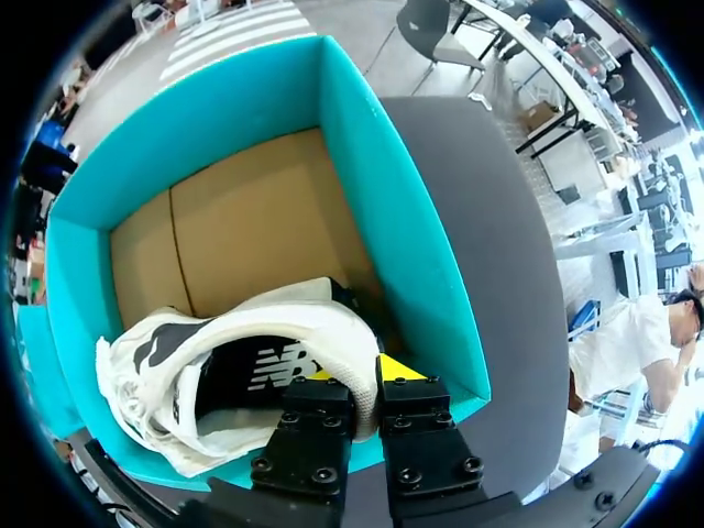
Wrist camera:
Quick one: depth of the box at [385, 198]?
Around 0.152 metres.
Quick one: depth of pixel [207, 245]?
Around 0.210 metres.
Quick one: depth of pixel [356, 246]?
Around 0.242 metres.
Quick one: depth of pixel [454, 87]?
Around 1.270 metres.
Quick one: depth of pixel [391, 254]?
Around 0.183 metres.
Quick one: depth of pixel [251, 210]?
Around 0.222 metres.
